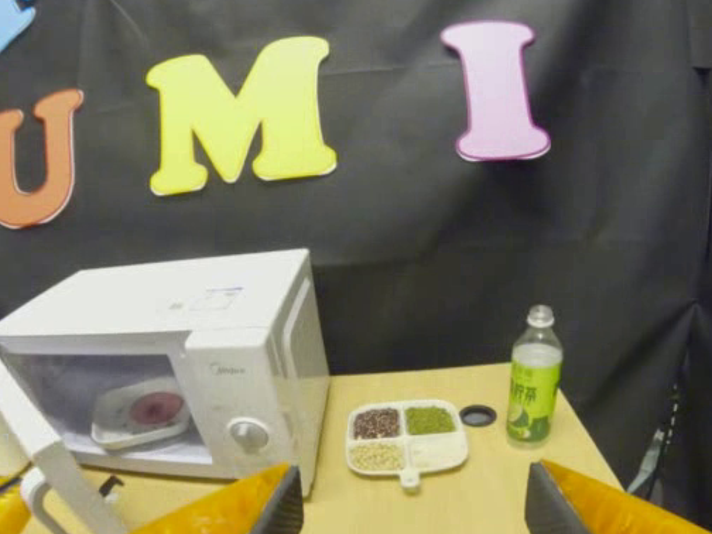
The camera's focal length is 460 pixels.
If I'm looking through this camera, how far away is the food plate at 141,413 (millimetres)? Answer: Approximately 569mm.
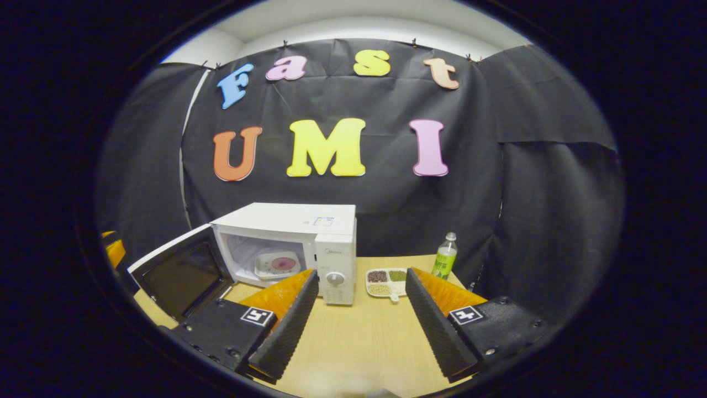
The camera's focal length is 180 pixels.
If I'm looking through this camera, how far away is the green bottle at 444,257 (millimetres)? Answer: Approximately 465mm.
